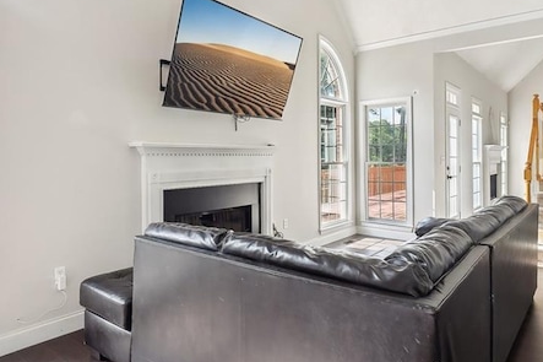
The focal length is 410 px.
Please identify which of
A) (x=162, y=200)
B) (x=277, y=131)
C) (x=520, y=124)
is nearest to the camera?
(x=162, y=200)

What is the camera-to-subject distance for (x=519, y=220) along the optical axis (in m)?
2.69

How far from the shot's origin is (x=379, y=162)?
19.9 ft

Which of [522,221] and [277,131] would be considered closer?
[522,221]

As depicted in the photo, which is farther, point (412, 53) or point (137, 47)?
point (412, 53)

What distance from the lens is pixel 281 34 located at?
406 cm

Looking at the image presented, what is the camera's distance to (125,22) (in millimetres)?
3036

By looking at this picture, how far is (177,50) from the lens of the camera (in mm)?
3159

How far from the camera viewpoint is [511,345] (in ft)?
8.11

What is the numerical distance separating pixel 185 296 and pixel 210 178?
2.02m

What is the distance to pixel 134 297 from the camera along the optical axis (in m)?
2.03

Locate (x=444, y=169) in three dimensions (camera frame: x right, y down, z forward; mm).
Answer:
(2386, -152, 5766)

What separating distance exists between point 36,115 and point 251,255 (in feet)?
6.03

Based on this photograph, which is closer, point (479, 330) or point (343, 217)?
point (479, 330)

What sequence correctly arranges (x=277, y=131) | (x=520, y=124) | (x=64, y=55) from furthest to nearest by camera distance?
(x=520, y=124)
(x=277, y=131)
(x=64, y=55)

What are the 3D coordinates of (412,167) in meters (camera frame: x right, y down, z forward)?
(1.93, -0.18, 5.70)

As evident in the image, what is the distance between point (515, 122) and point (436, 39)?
4786 millimetres

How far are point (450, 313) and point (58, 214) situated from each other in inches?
95.1

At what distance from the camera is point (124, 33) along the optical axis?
119 inches

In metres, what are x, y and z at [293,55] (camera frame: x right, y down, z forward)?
(0.23, -1.32, 4.35)

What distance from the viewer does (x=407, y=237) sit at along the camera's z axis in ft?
18.6

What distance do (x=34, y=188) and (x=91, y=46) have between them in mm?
1063

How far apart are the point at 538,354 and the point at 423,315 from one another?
6.14 feet
